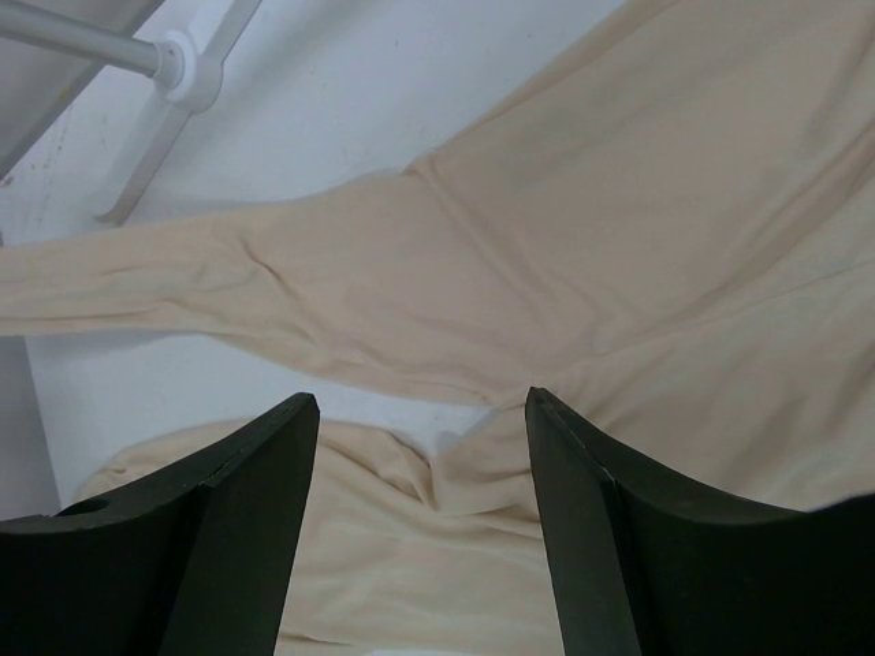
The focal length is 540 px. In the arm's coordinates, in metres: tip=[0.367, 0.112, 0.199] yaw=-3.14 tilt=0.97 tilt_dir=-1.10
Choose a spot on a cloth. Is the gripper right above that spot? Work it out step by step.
Cloth: pixel (643, 242)
Spot straight below the gripper: (607, 354)
Offset right in the image ≈ 0.019 m
Offset up in the image ≈ 0.058 m
Image right, in the arm's axes = (cos(yaw), sin(yaw)) = (cos(-3.14), sin(-3.14)) = (-1.000, -0.002)
Image up, in the arm's axes = (-sin(yaw), cos(yaw)) = (0.002, -1.000)
Move = offset right × image right + offset up × image up = 0.019 × (-1.000, -0.002) + 0.058 × (0.002, -1.000) = (-0.019, -0.058) m
Goal = tip + move = (0.367, 0.112) + (-0.019, -0.058) = (0.348, 0.054) m
Length of the move = √((-0.019)² + (-0.058)²) = 0.061 m
Lined up (within 0.02 m)? 0.061 ≥ 0.02, so no
